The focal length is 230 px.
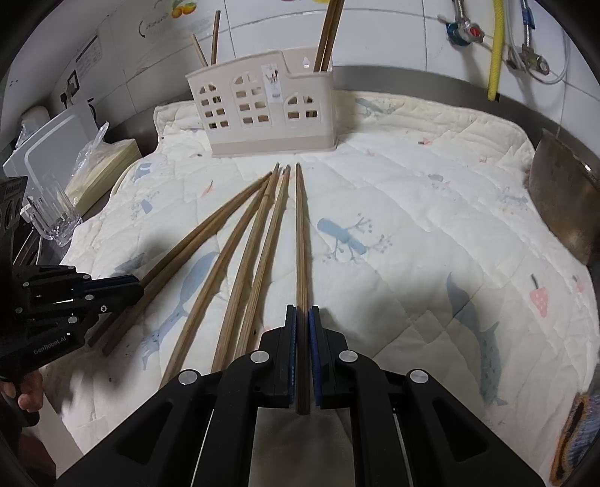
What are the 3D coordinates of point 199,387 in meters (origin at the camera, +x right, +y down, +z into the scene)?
(-0.032, 0.043, 0.060)

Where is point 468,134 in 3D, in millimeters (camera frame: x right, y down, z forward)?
(269, -192, 255)

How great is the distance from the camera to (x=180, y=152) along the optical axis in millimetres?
356

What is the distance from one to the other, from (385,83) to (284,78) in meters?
0.173

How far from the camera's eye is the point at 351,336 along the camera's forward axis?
4.70 inches

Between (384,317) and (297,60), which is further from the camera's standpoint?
(297,60)

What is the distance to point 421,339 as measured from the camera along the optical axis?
0.362ft

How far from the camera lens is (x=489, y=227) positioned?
15.7cm

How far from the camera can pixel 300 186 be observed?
21.8 centimetres

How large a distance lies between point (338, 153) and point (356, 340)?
0.232 meters

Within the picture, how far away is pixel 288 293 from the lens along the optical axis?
0.144m

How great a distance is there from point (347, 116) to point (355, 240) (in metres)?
0.254

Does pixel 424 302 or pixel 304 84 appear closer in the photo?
pixel 424 302

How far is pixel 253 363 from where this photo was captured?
73mm

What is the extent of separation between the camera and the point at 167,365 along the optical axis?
11.4 cm

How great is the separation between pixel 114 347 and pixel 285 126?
29.7 centimetres

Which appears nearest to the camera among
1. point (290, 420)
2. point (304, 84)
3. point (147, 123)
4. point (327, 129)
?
point (290, 420)

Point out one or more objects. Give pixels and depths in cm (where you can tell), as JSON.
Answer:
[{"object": "beige utensil holder", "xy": [263, 109], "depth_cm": 24.3}, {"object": "yellow hose", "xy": [495, 49]}, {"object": "metal bowl", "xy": [566, 210]}, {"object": "clear glass", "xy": [53, 221]}, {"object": "pale wooden block", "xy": [101, 169]}]
